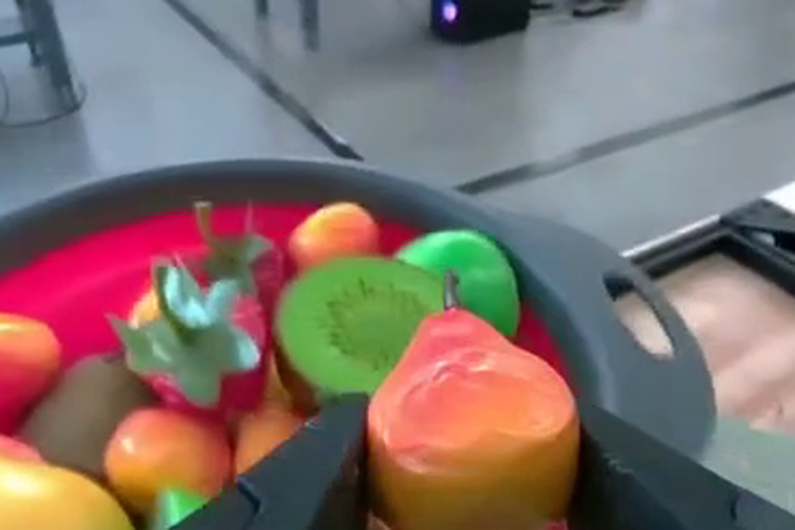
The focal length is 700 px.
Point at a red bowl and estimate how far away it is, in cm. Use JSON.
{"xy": [74, 287], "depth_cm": 22.8}
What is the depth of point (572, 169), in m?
2.495
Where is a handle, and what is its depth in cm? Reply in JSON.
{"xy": [653, 386], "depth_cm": 17.0}
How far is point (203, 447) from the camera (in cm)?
17.0
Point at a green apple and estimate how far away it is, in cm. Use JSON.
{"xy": [451, 248], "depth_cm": 21.1}
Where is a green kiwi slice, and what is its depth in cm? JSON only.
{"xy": [356, 302], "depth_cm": 18.2}
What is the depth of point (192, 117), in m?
2.731
